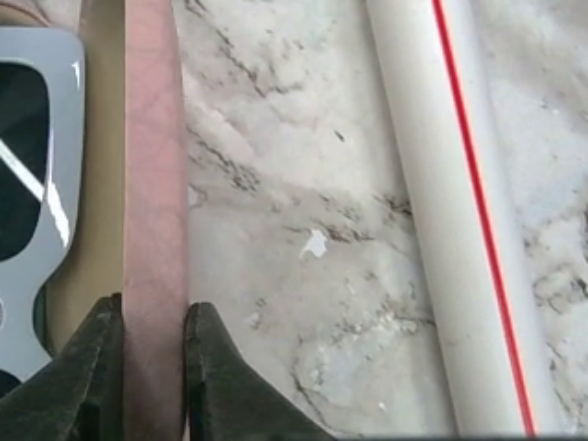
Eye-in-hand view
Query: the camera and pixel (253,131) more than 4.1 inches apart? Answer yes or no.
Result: Yes.
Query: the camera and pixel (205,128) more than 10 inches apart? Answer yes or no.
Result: No.
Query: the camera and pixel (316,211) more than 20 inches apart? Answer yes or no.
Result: No.
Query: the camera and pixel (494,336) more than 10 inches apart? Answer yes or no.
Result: No.
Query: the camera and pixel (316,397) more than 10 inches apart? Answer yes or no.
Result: No.
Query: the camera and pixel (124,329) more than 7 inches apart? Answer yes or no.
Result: No.
